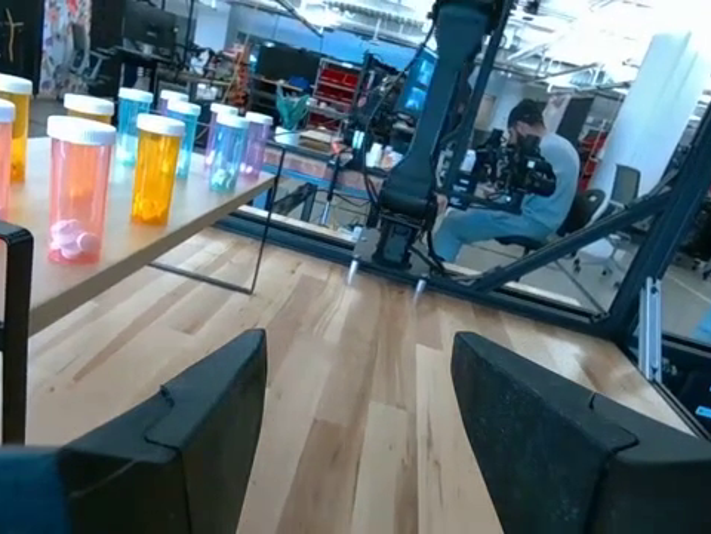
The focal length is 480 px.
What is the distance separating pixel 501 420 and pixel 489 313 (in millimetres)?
683

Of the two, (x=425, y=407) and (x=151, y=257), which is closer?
(x=151, y=257)

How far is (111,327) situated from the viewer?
435 mm

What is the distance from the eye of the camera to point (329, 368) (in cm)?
47.2

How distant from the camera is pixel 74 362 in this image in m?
0.37

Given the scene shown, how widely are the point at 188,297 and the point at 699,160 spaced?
68.8 cm

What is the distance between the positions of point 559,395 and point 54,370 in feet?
1.28

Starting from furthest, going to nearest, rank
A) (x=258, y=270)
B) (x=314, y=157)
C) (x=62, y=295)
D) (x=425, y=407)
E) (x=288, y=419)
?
1. (x=314, y=157)
2. (x=258, y=270)
3. (x=425, y=407)
4. (x=288, y=419)
5. (x=62, y=295)

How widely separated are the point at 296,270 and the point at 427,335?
0.704ft

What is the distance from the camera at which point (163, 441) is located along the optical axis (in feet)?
0.19

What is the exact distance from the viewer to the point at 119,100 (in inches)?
15.24

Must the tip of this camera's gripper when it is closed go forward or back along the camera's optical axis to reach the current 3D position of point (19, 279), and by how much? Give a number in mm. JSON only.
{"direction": "forward", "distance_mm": 44}

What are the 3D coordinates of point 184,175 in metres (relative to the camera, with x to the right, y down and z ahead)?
(-0.152, -0.081, 0.416)

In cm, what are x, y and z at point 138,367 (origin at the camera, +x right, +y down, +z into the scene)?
(-18.2, 8.4, 39.0)

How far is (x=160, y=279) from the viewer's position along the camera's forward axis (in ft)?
1.81

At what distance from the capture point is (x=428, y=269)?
77.6 cm

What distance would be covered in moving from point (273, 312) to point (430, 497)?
28.1 centimetres

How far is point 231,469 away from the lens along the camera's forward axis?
7.6 centimetres

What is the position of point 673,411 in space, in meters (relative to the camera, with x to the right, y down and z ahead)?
(0.378, 0.173, 0.591)

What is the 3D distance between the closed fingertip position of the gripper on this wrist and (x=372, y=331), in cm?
46.8

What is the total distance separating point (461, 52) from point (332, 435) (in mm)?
541

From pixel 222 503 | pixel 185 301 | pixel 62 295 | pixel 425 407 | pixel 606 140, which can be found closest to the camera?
pixel 222 503

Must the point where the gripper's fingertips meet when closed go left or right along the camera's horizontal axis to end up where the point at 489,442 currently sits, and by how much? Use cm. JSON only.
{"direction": "right", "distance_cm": 2.2}

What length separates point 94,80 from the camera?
4392 mm

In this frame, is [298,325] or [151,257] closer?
[151,257]

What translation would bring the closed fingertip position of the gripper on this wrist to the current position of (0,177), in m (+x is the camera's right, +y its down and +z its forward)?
(-0.162, -0.060, 0.094)
